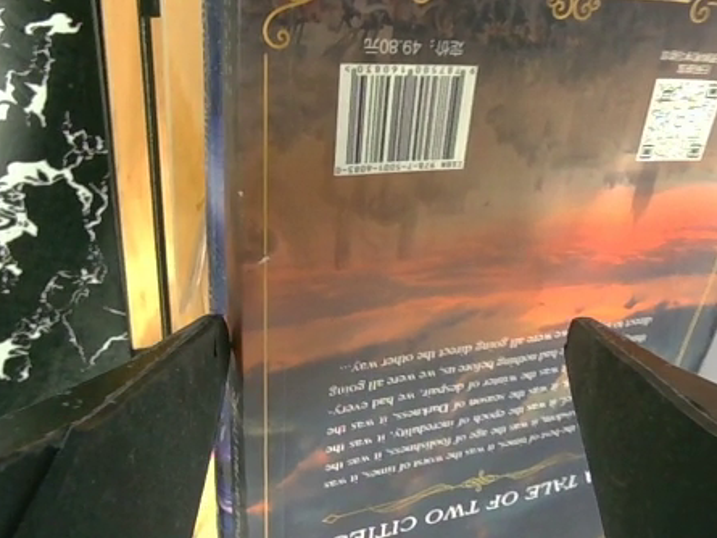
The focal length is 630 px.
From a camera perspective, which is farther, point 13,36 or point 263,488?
point 13,36

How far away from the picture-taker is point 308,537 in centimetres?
18.2

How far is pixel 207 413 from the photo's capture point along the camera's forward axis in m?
0.132

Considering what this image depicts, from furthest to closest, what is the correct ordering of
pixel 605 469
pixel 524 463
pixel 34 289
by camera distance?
pixel 34 289, pixel 524 463, pixel 605 469

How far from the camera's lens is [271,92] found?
12.3 cm

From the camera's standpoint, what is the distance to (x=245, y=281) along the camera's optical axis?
0.140m

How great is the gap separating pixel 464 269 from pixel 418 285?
0.041 feet

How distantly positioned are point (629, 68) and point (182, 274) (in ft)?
0.506

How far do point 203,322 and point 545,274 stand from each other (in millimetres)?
87

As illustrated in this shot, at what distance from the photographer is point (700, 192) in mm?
165

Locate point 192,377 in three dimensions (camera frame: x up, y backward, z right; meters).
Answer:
(-0.021, -0.124, -0.032)

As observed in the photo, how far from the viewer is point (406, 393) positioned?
0.169 meters

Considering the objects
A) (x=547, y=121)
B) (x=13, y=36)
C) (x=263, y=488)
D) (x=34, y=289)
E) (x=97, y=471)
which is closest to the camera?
(x=97, y=471)

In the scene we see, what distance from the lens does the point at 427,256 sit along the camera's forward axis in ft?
0.496

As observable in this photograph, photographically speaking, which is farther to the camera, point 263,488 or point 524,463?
point 524,463

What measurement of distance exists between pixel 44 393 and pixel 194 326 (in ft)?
1.042

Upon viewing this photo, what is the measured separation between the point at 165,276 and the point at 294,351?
0.293 feet

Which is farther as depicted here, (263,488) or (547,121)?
(263,488)

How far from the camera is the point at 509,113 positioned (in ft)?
0.454

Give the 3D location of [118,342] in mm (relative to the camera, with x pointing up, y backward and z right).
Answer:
(-46, -409, -150)

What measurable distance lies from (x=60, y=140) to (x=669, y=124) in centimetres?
30.2

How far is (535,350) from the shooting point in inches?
6.95

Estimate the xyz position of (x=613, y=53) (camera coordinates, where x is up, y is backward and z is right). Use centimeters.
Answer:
(4.9, -13.7, 5.8)
